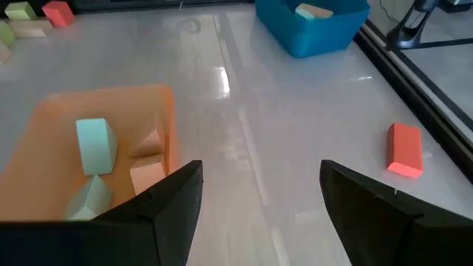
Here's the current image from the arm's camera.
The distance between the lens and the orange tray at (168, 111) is 246 mm.
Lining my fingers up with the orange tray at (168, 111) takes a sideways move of 81 mm to the left.
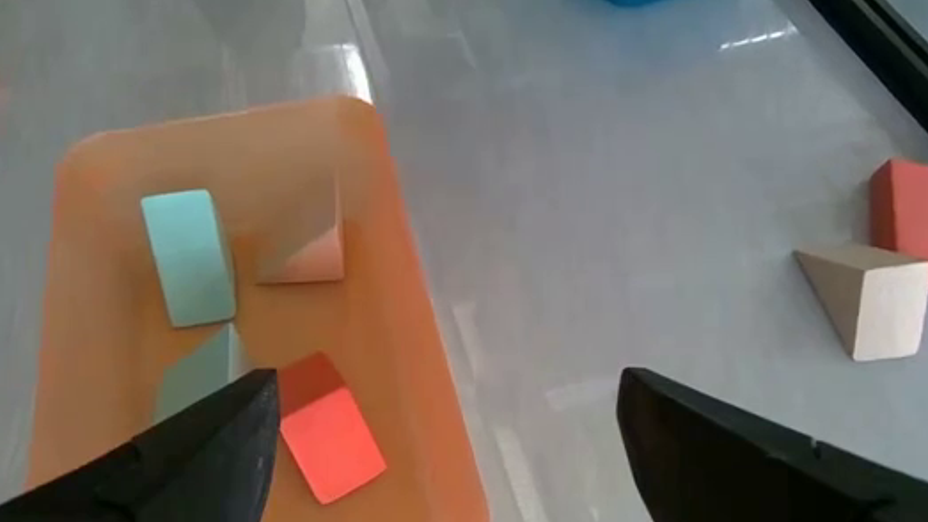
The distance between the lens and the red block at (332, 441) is 214 mm.
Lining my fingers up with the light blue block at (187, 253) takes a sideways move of 97 mm to the left.
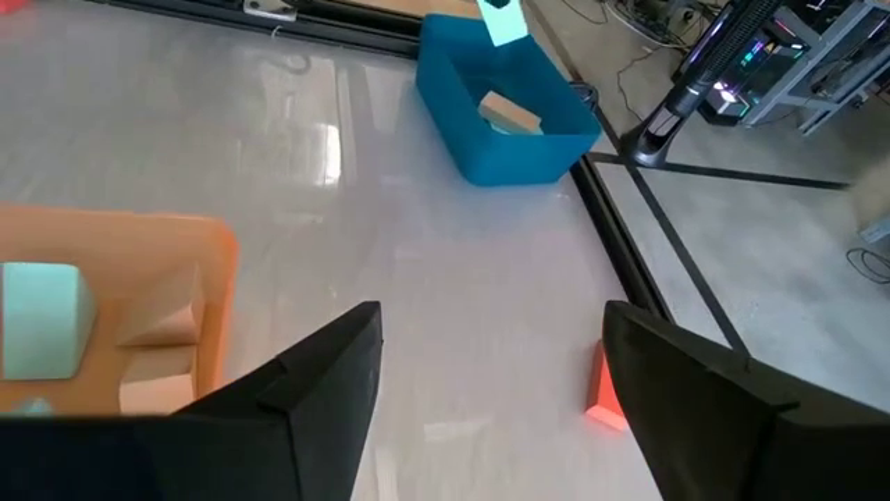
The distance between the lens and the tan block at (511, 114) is 442 mm.
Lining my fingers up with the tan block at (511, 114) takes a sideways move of 54 mm to the right.
